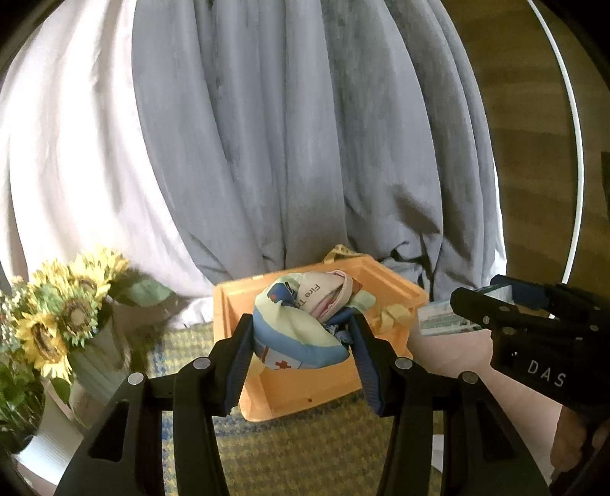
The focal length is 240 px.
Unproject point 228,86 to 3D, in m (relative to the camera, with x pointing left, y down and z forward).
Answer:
(0.114, -0.272, 0.281)

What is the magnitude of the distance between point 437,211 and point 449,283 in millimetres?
167

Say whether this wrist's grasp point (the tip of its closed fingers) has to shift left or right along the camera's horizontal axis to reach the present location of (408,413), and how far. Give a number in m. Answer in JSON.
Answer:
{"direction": "right", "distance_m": 0.030}

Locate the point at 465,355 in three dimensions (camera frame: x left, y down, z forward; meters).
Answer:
(-0.316, 0.183, 0.342)

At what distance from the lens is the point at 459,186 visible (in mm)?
346

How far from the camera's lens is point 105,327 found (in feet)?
0.784

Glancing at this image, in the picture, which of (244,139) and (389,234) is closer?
(244,139)

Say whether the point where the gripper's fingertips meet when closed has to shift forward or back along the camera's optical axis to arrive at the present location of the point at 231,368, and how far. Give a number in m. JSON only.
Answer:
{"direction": "back", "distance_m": 0.057}

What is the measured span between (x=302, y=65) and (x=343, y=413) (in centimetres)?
53.9

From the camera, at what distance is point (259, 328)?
4.22 inches

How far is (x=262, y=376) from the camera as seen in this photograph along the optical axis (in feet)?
0.811

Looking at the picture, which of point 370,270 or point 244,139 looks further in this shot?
point 370,270

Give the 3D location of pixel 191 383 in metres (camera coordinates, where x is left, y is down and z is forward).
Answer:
(0.035, 0.039, 0.061)

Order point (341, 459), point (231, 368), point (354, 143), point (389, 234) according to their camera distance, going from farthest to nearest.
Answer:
point (389, 234)
point (354, 143)
point (341, 459)
point (231, 368)

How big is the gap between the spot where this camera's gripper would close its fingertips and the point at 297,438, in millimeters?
235

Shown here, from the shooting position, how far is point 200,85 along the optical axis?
25.4 centimetres

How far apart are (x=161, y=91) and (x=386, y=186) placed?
1.425ft

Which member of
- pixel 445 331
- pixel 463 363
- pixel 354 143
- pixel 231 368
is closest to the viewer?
pixel 231 368

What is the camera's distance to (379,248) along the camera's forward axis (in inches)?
20.32

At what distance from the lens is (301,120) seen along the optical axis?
329 mm

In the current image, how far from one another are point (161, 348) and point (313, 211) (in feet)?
1.289

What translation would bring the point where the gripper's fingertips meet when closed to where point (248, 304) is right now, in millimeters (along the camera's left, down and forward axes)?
(92, 42, 265)

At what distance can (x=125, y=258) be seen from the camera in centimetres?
33.2

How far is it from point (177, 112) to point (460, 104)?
47.0cm

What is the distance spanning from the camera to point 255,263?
0.429 metres

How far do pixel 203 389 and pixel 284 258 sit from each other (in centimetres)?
39.7

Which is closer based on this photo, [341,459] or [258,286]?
[341,459]
